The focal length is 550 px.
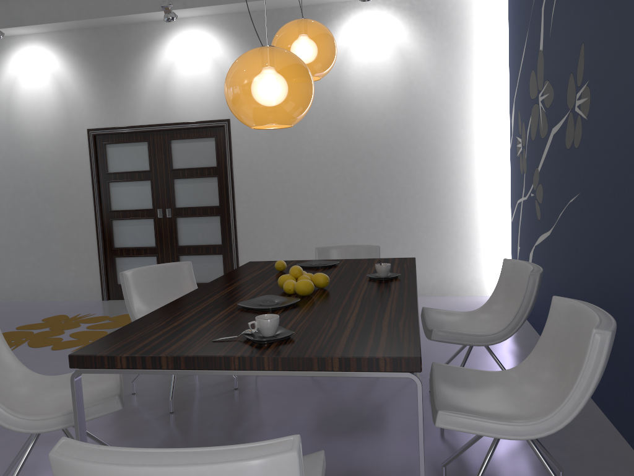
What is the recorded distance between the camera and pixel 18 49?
21.4 ft

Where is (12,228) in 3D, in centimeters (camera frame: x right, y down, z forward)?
(-377, -12, 679)

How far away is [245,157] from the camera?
6.20 m

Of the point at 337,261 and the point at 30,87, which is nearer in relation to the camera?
the point at 337,261

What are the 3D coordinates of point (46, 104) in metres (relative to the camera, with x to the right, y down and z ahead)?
(-3.23, -1.59, 6.54)

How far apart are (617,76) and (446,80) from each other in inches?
129

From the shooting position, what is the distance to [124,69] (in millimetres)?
6329

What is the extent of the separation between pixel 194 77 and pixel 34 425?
4893 mm

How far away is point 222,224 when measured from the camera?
20.8 feet

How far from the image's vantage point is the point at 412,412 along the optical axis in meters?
3.06

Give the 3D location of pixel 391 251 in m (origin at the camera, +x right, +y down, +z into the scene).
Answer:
(0.82, 0.15, 6.04)

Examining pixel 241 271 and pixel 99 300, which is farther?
pixel 99 300

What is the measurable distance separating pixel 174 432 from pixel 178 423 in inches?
4.6

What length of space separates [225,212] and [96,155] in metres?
1.71

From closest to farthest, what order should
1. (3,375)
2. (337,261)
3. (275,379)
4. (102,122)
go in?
(3,375) < (337,261) < (275,379) < (102,122)

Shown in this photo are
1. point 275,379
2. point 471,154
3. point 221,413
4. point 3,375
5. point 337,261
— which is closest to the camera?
point 3,375

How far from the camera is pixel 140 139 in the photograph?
641cm

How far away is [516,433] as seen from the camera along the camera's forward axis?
1.79 meters

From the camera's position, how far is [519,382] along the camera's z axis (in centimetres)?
216

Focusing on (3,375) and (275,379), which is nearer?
(3,375)

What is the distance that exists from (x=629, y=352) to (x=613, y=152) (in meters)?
0.95

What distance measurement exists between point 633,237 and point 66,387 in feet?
8.52

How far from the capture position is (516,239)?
5267 millimetres
